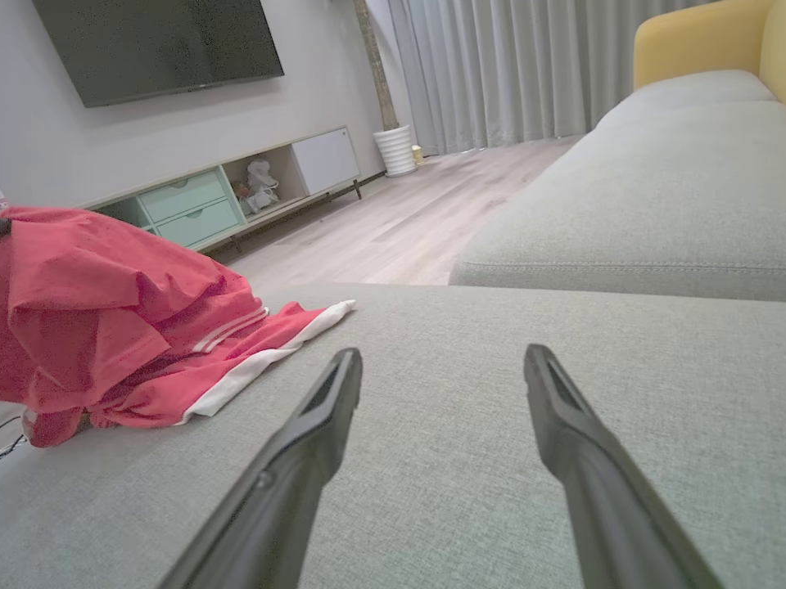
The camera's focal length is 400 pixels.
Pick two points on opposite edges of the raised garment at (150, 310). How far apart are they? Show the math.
Physical size ≈ 16.8 cm
Opposite edges: (111, 425), (174, 243)
Apparent size = sqrt((174 - 111)^2 + (425 - 243)^2) = 193 px
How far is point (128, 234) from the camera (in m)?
0.36
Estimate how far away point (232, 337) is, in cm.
37.6
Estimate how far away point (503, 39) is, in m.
3.24
